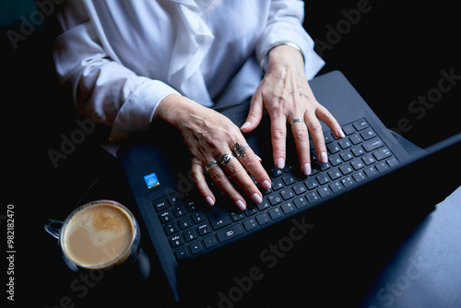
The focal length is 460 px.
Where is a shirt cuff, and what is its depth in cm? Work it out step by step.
Pixel: (139, 109)
Opposite edges: (110, 140), (163, 83)
Apparent span = sqrt((163 - 110)^2 + (140 - 83)^2) = 78 px
Physical span: about 11.9 cm
Distance from the camera = focal length * physical span / apparent span = 460 * 11.9 / 78 = 70.2 cm
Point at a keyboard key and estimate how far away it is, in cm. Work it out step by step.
Pixel: (230, 232)
Opposite edges: (218, 238), (242, 228)
Apparent span = sqrt((242 - 218)^2 + (238 - 228)^2) = 26 px
Physical span: about 3.3 cm
Distance from the camera = focal length * physical span / apparent span = 460 * 3.3 / 26 = 58.4 cm
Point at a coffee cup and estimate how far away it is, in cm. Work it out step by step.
Pixel: (98, 236)
Opposite edges: (48, 232), (139, 236)
Apparent span = sqrt((139 - 48)^2 + (236 - 232)^2) = 91 px
Physical span: about 11.5 cm
Distance from the camera = focal length * physical span / apparent span = 460 * 11.5 / 91 = 58.1 cm
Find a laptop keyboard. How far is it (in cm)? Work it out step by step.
Pixel: (279, 198)
Opposite edges: (169, 239), (386, 148)
Apparent span = sqrt((386 - 169)^2 + (239 - 148)^2) = 235 px
Physical span: about 31.0 cm
Distance from the camera = focal length * physical span / apparent span = 460 * 31.0 / 235 = 60.7 cm
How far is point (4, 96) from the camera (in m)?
0.963
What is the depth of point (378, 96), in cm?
85.3
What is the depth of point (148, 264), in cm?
61.0
